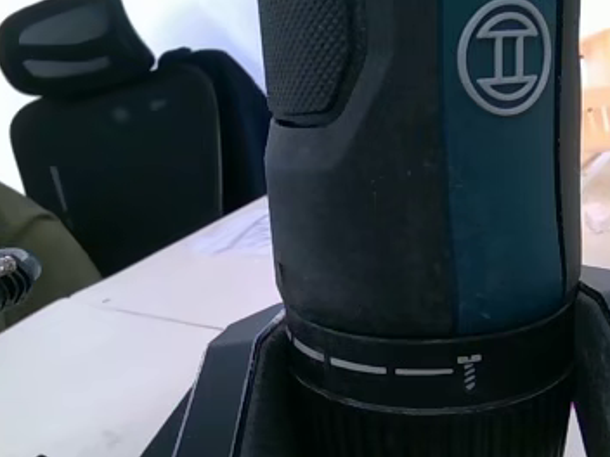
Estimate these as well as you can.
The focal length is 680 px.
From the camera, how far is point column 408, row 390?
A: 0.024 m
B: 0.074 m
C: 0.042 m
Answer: B
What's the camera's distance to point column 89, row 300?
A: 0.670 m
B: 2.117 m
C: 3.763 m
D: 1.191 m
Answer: A
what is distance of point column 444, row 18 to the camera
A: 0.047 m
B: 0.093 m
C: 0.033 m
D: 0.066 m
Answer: D
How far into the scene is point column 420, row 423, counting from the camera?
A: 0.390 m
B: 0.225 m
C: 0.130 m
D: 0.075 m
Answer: D
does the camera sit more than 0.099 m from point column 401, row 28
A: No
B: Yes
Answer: A
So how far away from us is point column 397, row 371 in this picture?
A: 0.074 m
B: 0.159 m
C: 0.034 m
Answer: A
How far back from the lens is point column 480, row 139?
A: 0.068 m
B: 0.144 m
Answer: A
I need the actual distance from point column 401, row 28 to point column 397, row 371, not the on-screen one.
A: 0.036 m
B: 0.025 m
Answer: A
